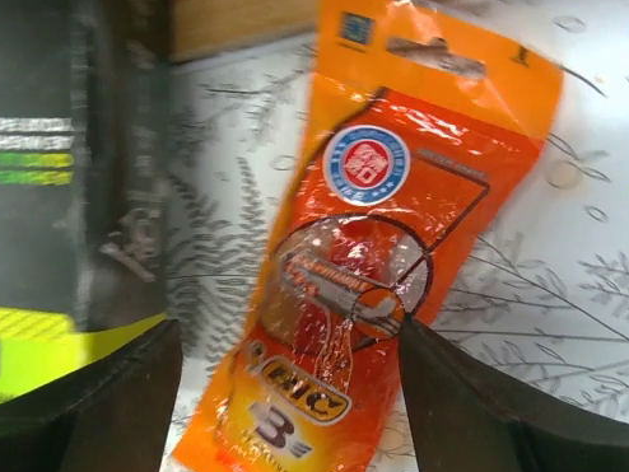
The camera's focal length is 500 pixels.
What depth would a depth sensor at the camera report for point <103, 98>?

Its depth is about 5.8 inches.

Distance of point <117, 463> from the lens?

Point <117, 463> sits about 3.6 inches away.

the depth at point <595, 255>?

About 5.8 inches from the camera.

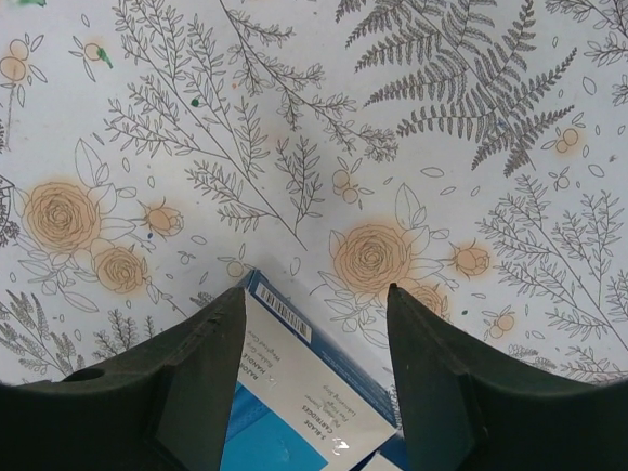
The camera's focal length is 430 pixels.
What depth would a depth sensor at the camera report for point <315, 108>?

Its depth is about 8.7 inches.

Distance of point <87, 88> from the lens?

Point <87, 88> sits about 8.6 inches away.

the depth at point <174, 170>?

About 8.9 inches from the camera.

